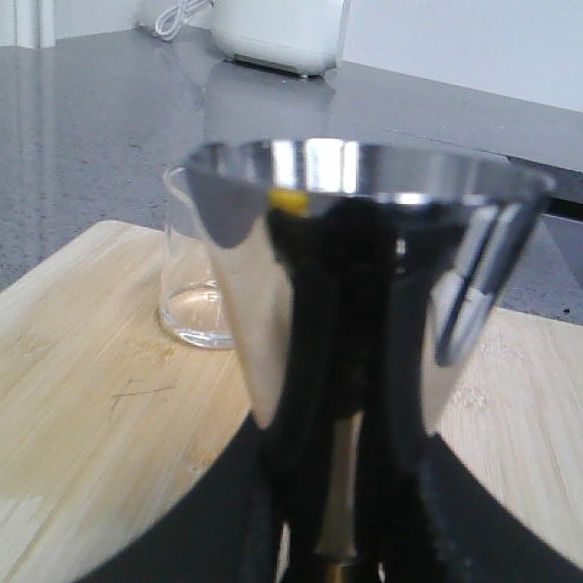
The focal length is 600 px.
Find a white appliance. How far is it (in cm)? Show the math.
Location: (289, 35)
Opposite edges: (213, 38), (343, 38)
Size in the image = 343 - 213 = 130 px
True size ~ 21.0 cm
Depth = focal length * true size / size in the image = 600 * 21.0 / 130 = 96.9 cm
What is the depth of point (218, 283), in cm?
8.1
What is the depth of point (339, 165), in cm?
12.9
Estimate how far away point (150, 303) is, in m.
0.256
